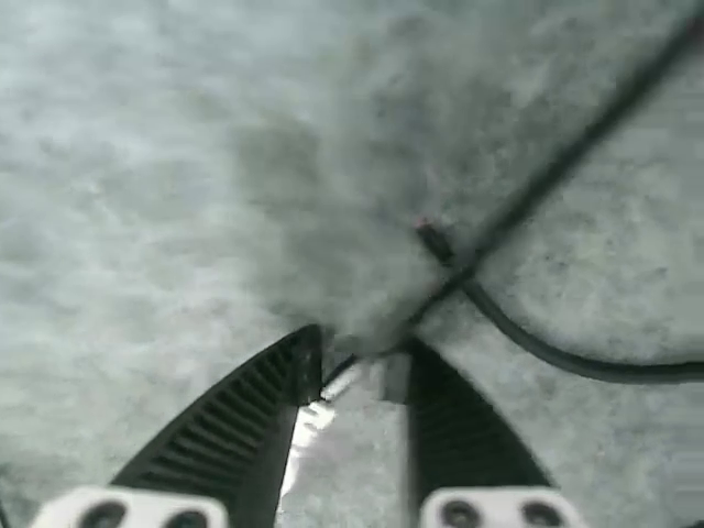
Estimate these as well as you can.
**Question:** pixel column 646, row 466 further from lens than pixel column 260, row 295
**Answer:** Yes

**Question:** What's the depth to pixel column 613, row 110 in cm?
**Answer:** 9.3 centimetres

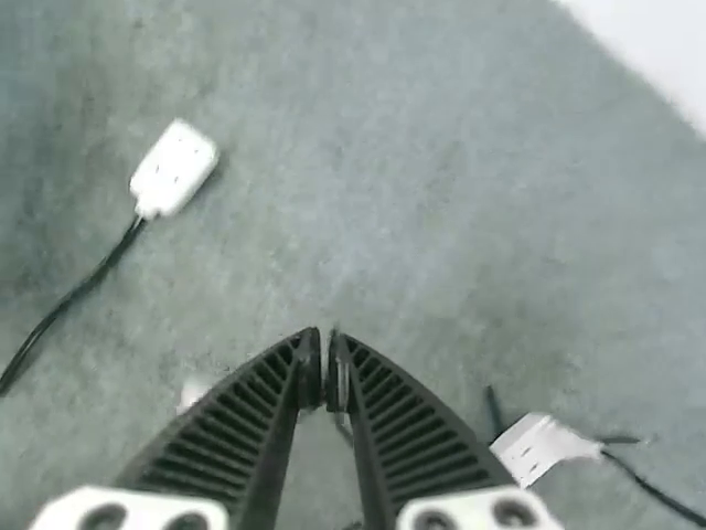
**Question:** pixel column 30, row 357 further from lens than pixel column 631, row 266
**Answer:** No

**Question:** What's the depth to the outlet socket at pixel column 172, row 168 in cm?
**Answer:** 29.2 centimetres

